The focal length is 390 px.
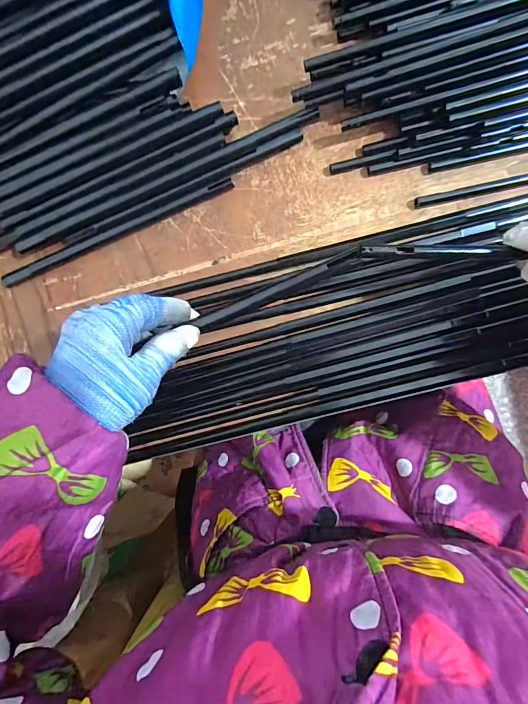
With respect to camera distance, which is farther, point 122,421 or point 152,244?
point 152,244

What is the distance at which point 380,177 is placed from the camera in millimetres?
342

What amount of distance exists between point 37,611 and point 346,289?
0.332 m

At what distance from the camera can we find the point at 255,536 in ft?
1.267

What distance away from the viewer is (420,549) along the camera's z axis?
0.845 ft

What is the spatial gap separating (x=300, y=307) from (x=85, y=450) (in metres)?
0.208

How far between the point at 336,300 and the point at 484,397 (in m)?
0.259

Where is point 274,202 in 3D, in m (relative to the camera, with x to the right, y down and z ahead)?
(0.009, -0.134, 0.348)

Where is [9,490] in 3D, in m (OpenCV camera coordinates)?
(-0.138, 0.075, 0.206)

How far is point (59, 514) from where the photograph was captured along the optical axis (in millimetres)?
235

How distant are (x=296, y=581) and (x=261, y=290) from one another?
0.222 m

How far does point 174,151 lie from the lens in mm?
342

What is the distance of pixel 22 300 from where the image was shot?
0.358 meters

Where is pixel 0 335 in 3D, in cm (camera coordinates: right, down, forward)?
(-24.8, -1.6, 35.7)

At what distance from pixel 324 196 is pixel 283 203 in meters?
0.037

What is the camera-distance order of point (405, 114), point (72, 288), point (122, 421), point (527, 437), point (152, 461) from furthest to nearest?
point (527, 437), point (152, 461), point (72, 288), point (405, 114), point (122, 421)

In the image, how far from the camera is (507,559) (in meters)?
0.259

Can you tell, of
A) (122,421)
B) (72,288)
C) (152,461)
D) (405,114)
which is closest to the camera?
(122,421)

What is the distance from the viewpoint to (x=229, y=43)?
1.147 feet

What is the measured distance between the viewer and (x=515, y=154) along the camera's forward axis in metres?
0.334

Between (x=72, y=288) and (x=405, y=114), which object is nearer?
(x=405, y=114)

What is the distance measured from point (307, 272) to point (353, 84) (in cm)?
14.7

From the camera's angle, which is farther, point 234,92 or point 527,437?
point 527,437
